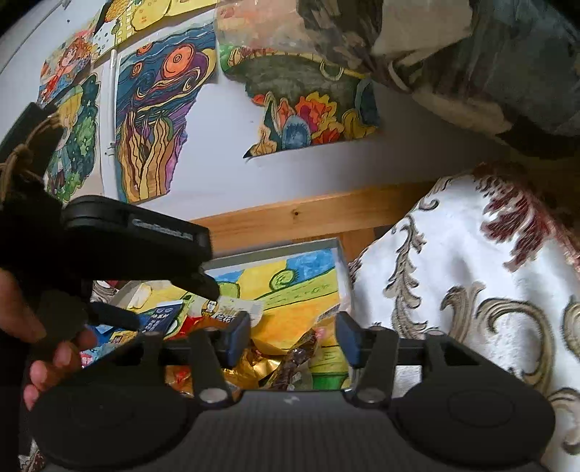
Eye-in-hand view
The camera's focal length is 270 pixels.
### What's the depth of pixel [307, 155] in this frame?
Roughly 42.6 cm.

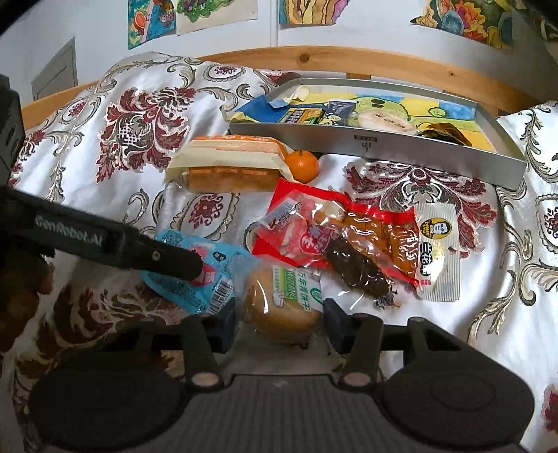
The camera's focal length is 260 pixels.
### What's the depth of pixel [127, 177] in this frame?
Roughly 25.5 cm.

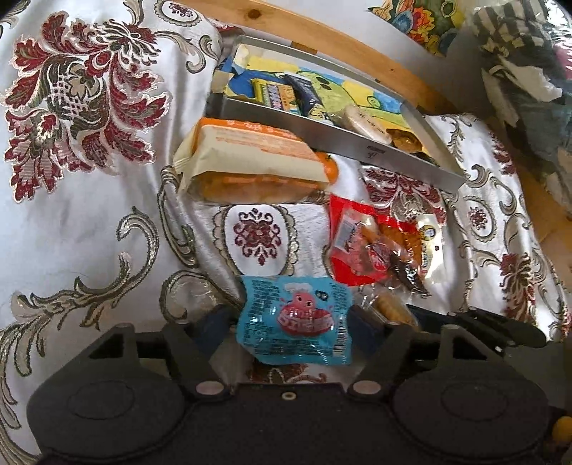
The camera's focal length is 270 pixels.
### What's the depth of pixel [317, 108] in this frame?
Roughly 28.8 cm.

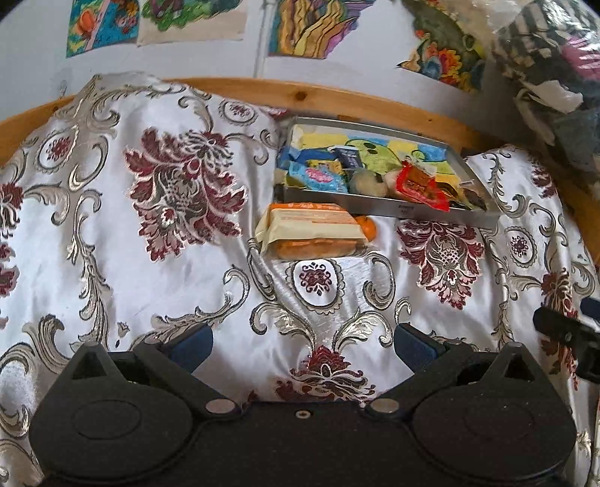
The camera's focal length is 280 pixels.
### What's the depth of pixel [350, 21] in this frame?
Roughly 43.7 cm.

